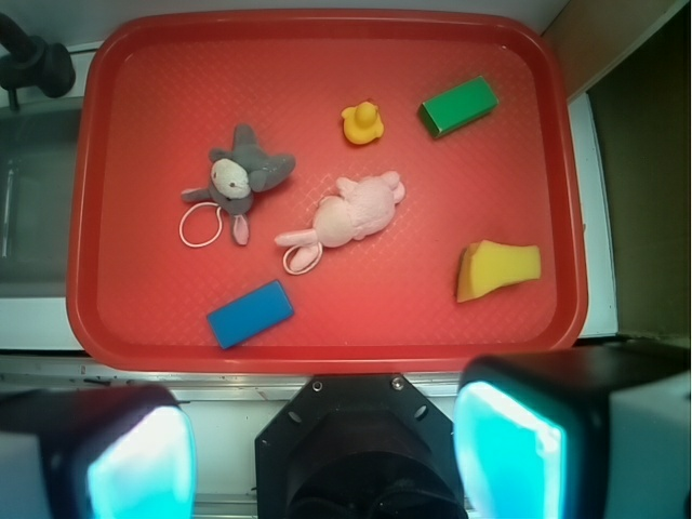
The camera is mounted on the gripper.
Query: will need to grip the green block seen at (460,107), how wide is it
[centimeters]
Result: It's about 3.1 cm across.
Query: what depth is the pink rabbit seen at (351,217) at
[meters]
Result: About 0.254 m.
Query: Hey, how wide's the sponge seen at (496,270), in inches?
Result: Approximately 1.4 in.
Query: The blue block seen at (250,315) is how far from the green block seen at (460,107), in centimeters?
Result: Roughly 23.2 cm.
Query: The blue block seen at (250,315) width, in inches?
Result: I'd say 1.1 in.
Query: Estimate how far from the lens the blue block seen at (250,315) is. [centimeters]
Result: It's 26.0 cm away.
